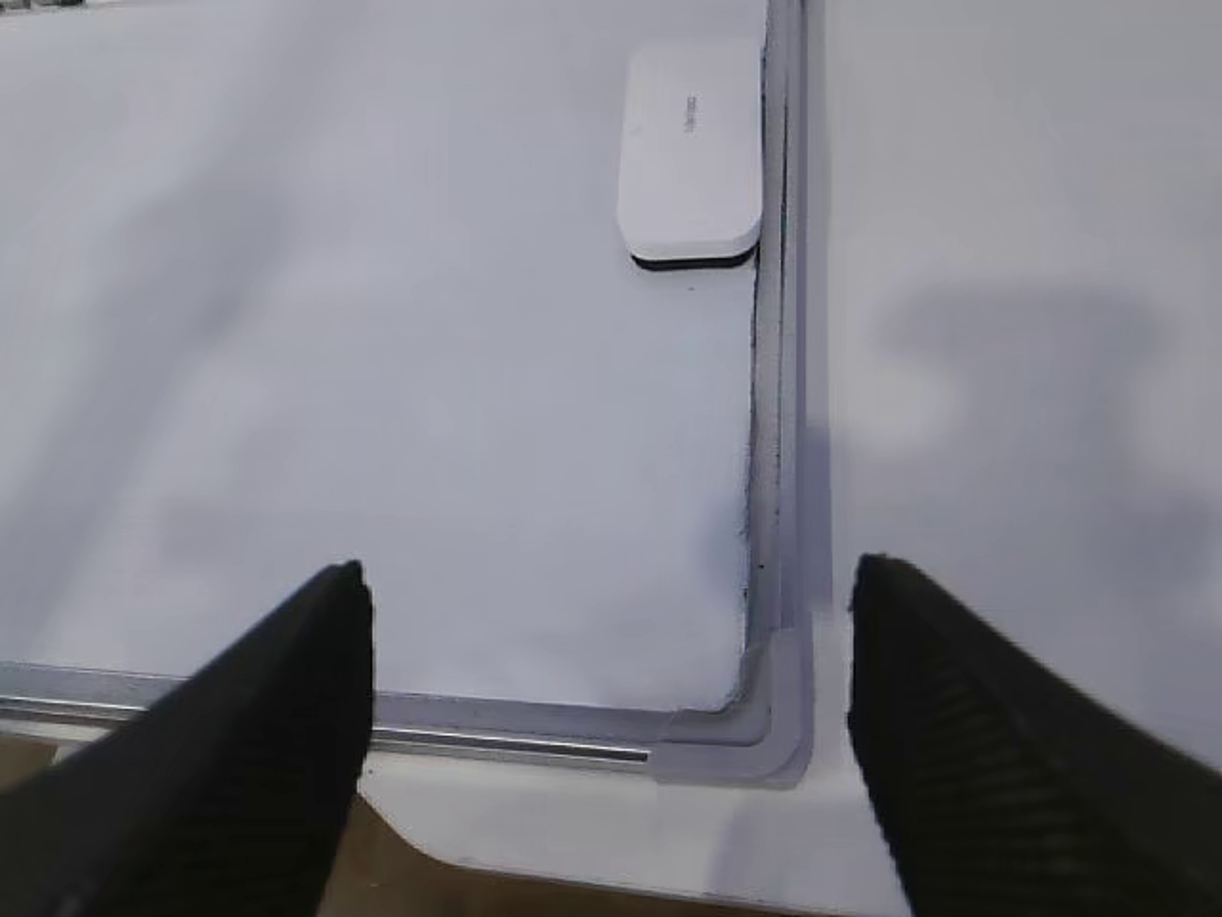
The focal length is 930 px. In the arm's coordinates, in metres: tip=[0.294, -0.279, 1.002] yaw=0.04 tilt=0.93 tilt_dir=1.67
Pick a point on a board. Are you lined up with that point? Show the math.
Board: pixel (535, 612)
Spot straight below the gripper: (642, 810)
Error right in the picture ≈ -0.036 m
Error up in the picture ≈ 0.067 m
Picture right, in the arm's axes = (cos(yaw), sin(yaw)) = (cos(0.04), sin(0.04)) = (0.999, 0.040)
Picture up, in the arm's axes = (-sin(yaw), cos(yaw)) = (-0.040, 0.999)
Move = error right × picture right + error up × picture up = -0.036 × (0.999, 0.040) + 0.067 × (-0.040, 0.999) = (-0.039, 0.065) m
Target = tip + move = (0.294, -0.279) + (-0.039, 0.065) = (0.255, -0.214) m
Distance to move = √((-0.039)² + 0.065²) = 0.076 m
Lined up (within 0.02 m)? 0.076 ≥ 0.02, so no
